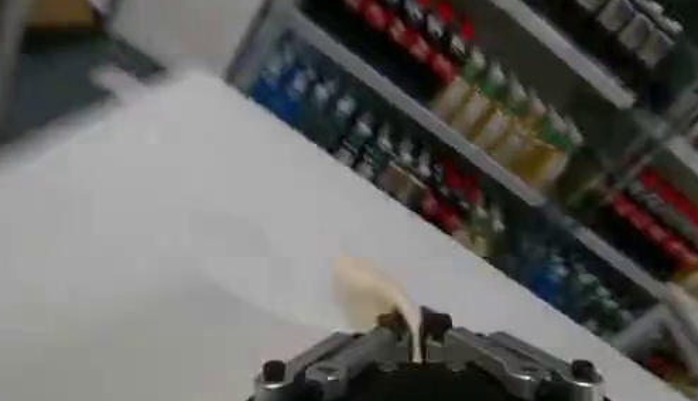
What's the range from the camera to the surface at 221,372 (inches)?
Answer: The camera is 10.5 in from the surface at 221,372.
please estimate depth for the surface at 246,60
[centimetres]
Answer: Around 120.4 cm.
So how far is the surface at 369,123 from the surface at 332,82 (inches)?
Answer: approx 6.6 in
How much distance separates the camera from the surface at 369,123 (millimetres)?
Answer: Approximately 1390 mm.
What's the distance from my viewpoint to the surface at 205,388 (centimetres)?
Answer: About 25.5 cm from the camera.
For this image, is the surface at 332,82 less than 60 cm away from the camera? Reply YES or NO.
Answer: NO
